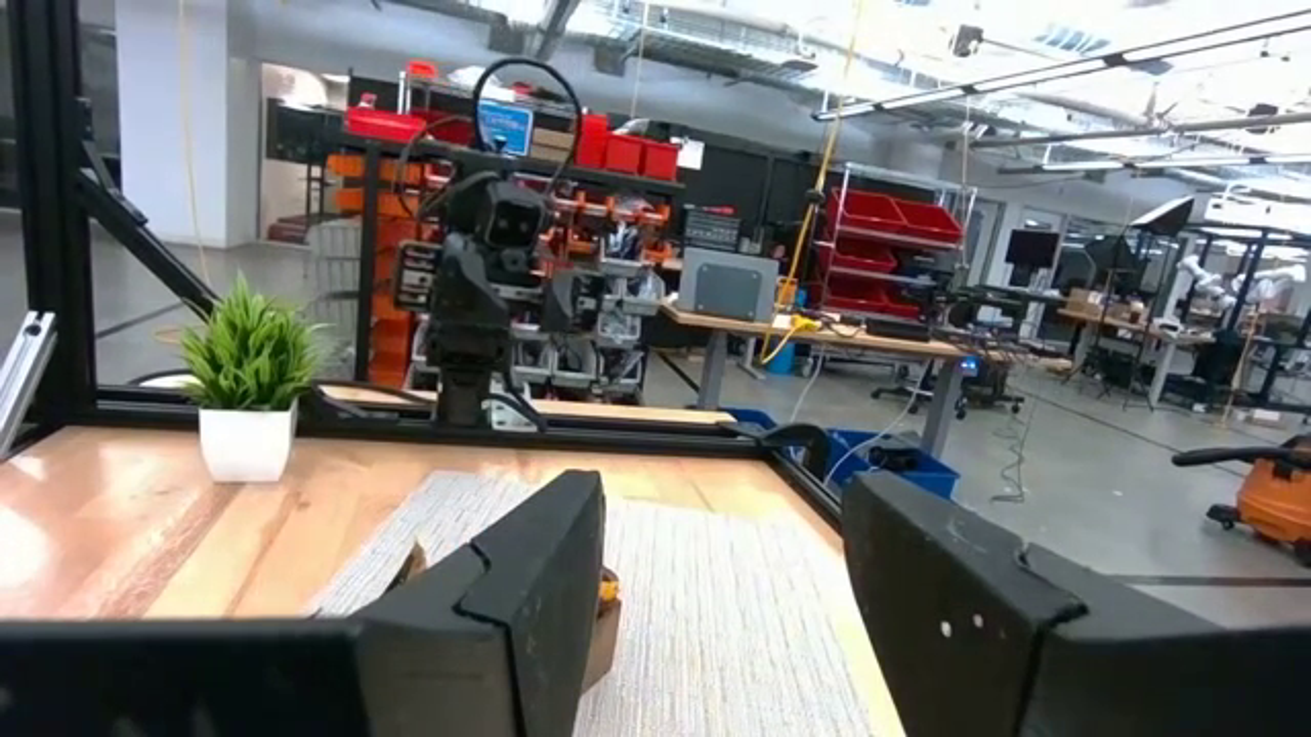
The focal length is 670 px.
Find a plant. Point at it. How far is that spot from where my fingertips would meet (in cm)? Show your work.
Where the fingertips would meet: at (724, 485), depth ≈ 10.9 cm
Plant: at (252, 359), depth ≈ 54.1 cm
Forward = object depth − fingertip depth = 54.1 − 10.9 = 43.2 cm
Right of the fingertips ≈ -34.4 cm
Down from the fingertips ≈ -2.9 cm
Total distance = √(forward² + right² + down²) = √(43.2² + (-34.4)² + (-2.9)²) = 55.3 cm
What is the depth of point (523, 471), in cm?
67.4
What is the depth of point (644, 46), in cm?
486.1
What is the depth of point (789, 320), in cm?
248.2
